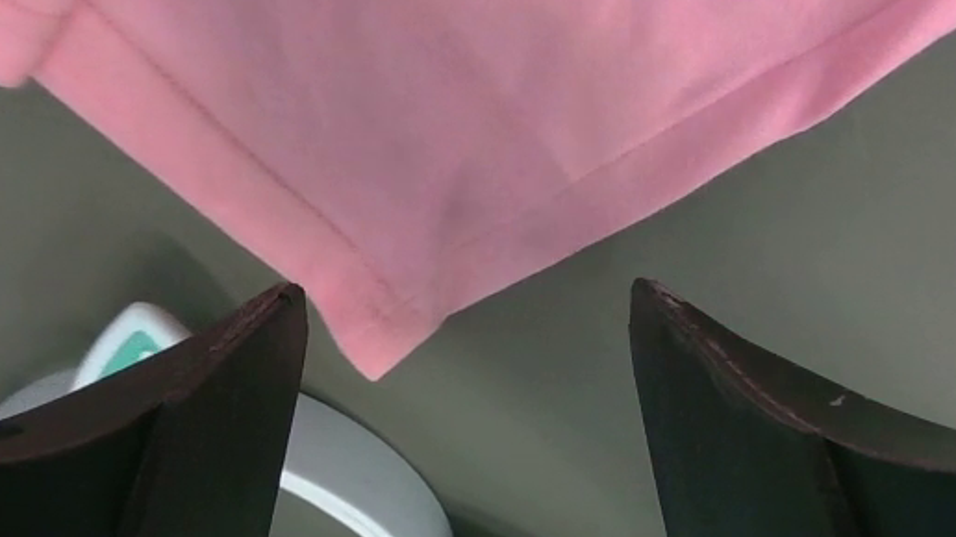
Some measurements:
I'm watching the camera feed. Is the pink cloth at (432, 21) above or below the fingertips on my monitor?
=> above
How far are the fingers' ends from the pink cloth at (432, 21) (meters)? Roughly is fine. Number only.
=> 0.06
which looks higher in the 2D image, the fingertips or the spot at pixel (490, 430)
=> the fingertips
